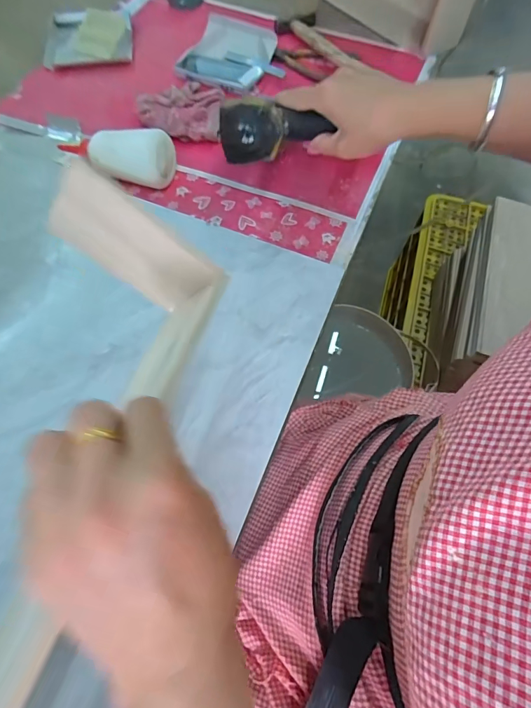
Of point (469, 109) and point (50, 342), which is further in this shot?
point (50, 342)

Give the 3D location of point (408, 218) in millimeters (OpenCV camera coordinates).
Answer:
(537, -511, 1473)

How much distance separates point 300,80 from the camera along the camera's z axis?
0.616m

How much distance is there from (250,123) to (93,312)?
9.83 inches

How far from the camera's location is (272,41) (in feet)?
2.056

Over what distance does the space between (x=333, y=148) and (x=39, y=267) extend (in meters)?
0.340

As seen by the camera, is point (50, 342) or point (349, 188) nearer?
point (50, 342)

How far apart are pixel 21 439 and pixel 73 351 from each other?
0.092 metres

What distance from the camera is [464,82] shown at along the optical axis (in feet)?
1.127

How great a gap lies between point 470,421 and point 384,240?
55.26 inches

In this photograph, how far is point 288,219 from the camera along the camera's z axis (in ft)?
1.589

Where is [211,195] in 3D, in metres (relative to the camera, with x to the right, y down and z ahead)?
(-0.069, -0.203, 0.500)

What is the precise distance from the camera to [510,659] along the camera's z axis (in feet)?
0.446

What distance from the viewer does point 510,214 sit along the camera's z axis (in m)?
0.679

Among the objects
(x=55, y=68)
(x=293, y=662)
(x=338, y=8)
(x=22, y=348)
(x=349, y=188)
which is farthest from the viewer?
(x=338, y=8)

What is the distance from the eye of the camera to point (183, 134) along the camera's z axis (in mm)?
541

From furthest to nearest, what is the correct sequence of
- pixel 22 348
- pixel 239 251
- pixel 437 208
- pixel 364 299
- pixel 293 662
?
pixel 364 299, pixel 437 208, pixel 239 251, pixel 22 348, pixel 293 662

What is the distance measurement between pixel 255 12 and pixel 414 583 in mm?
908

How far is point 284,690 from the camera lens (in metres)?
0.309

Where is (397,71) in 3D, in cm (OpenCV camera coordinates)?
(24.2, -51.9, 71.7)

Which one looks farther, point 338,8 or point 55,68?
point 338,8

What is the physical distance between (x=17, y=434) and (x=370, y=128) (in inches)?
16.94

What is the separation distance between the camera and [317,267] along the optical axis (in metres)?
0.441
